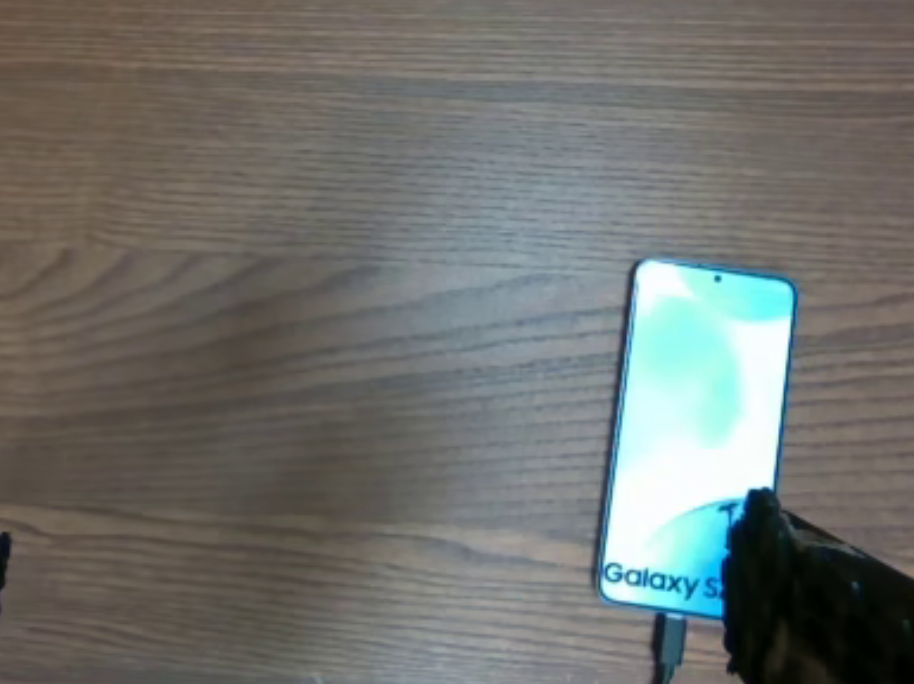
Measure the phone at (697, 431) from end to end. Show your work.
Real span ≈ 15.6 cm
Endpoints: (676, 610), (717, 268)
Span in pixels = √((717 − 676)² + (610 − 268)²) = 344 px
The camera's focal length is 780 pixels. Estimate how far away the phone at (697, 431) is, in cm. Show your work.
Depth = focal length × real span / span in pixels = 780 × 15.6 / 344 = 35.4 cm
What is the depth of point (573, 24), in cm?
37.5
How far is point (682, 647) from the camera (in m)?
0.347
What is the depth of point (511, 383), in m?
0.362
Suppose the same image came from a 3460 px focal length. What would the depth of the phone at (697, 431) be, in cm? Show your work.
Depth = focal length × real span / span in pixels = 3460 × 15.6 / 344 = 156.9 cm
